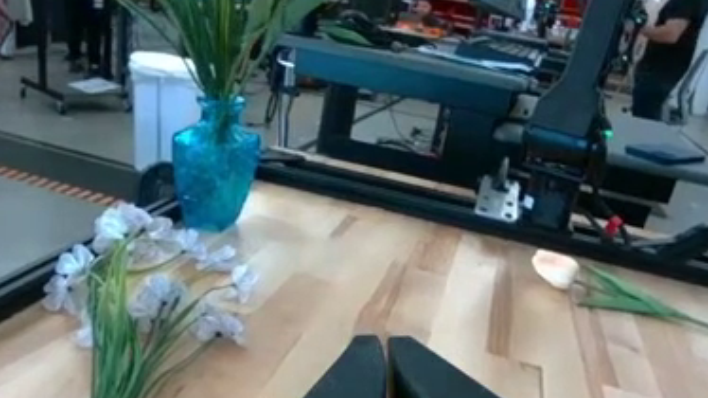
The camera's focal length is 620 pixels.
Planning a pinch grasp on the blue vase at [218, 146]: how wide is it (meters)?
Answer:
0.08 meters.
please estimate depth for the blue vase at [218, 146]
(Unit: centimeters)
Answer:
58 centimeters.
